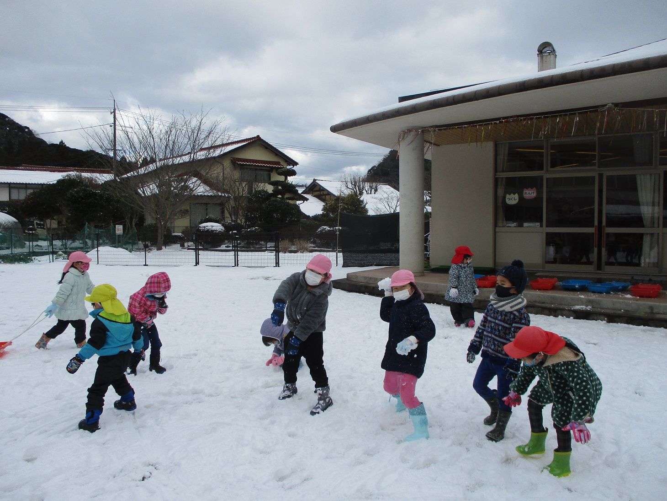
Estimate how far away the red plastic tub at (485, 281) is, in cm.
868.0
